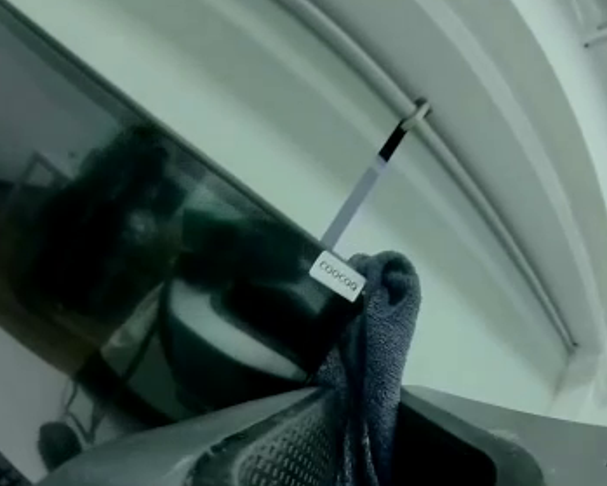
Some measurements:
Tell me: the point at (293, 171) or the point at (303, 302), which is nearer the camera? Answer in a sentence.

It's the point at (303, 302).

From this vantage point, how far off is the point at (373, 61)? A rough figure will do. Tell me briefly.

Roughly 23 inches.

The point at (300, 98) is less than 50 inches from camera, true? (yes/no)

Yes.

